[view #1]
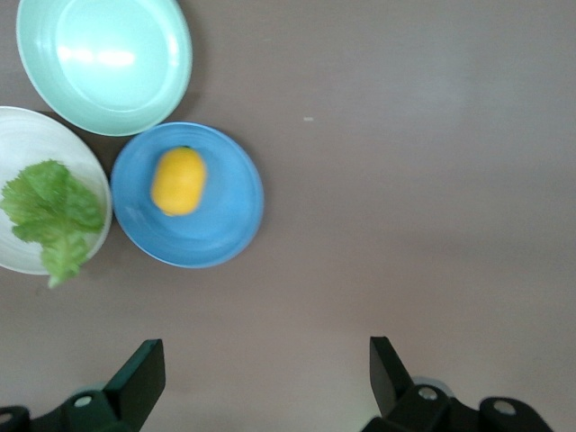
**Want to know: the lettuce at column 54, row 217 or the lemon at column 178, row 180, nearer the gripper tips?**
The lemon.

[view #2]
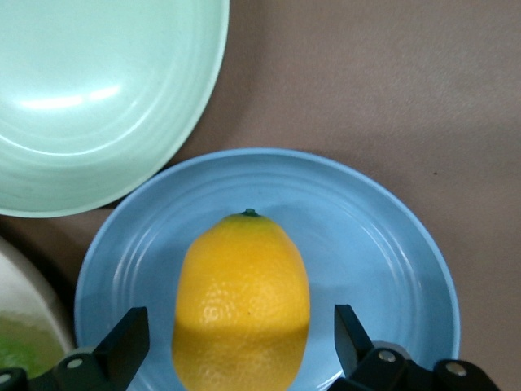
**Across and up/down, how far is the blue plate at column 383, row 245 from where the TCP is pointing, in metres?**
Right: 0.074 meters; up: 0.034 meters.

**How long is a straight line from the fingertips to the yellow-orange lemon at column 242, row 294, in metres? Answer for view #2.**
0.044 meters.

